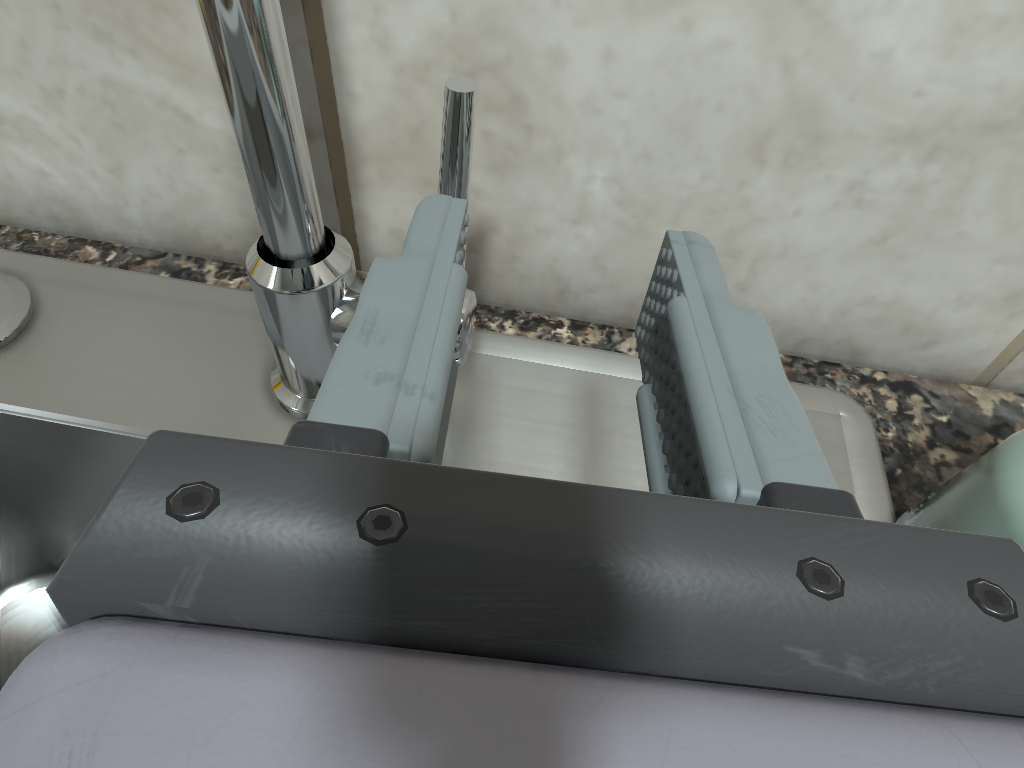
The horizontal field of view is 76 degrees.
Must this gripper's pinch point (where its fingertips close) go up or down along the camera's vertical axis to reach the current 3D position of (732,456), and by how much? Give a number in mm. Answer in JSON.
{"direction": "down", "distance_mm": 37}

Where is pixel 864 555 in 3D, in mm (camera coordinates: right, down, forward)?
(36, 18, 67)

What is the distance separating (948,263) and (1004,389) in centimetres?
10.1

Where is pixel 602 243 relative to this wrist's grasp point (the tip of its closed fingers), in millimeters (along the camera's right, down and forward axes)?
(34, -42, 169)

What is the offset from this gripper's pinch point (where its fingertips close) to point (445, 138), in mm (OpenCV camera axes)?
(-31, -51, 55)

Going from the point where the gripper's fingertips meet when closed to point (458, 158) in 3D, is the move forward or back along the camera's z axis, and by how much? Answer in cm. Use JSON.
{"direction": "forward", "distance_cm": 5.9}

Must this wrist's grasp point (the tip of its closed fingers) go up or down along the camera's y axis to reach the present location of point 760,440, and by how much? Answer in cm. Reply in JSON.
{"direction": "down", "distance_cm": 3.5}

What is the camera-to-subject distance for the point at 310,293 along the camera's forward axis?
25.1cm

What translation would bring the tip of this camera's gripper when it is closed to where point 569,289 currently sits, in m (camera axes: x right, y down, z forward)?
(0.020, -0.023, 0.195)

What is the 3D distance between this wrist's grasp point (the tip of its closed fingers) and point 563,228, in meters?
0.174

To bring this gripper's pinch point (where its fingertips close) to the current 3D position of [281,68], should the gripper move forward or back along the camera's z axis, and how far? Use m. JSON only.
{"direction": "forward", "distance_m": 0.048}

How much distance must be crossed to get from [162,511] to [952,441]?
36.2 cm

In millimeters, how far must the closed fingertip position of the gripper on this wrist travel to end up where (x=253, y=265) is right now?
151

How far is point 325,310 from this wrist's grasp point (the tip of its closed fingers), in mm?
139

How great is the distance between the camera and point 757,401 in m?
0.099

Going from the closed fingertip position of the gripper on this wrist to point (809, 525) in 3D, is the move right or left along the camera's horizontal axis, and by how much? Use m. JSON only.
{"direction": "right", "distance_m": 0.021}

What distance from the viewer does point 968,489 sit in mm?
236

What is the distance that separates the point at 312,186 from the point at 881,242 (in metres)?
0.245

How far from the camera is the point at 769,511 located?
7.0cm

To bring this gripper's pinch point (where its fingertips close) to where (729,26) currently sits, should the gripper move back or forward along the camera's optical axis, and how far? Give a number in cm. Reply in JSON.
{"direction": "forward", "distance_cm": 8.7}
